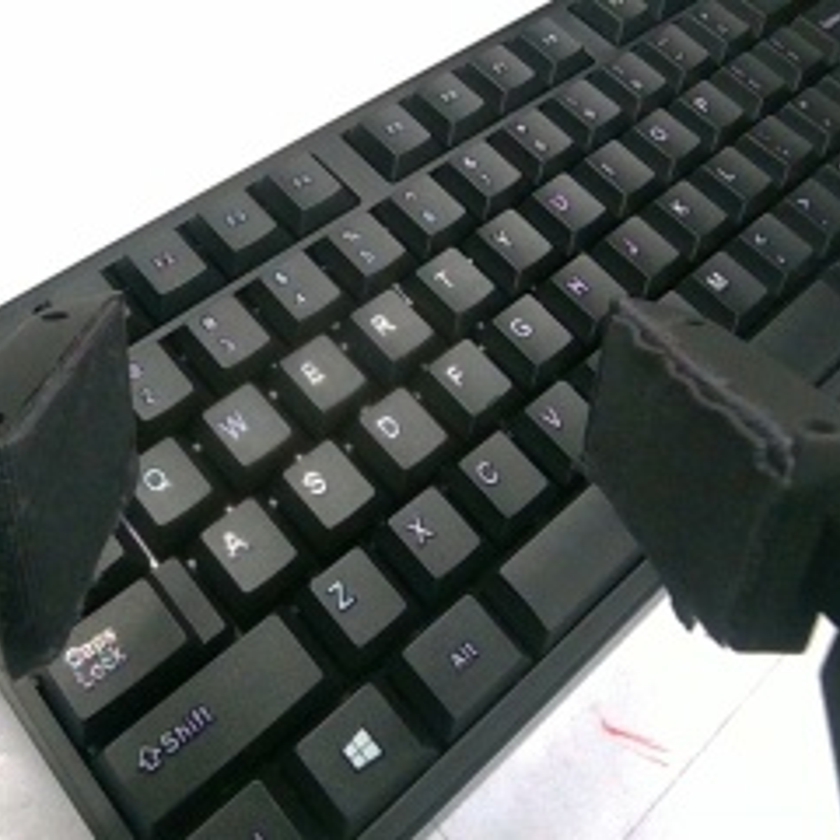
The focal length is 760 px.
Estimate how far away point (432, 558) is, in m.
0.138
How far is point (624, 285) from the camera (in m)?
0.172
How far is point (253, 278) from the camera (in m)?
0.164
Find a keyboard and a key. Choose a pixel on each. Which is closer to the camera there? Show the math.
Keyboard: at (722, 155), depth ≈ 18.8 cm
Key: at (222, 719), depth ≈ 12.4 cm
Comparison: 12.4 < 18.8
Answer: key
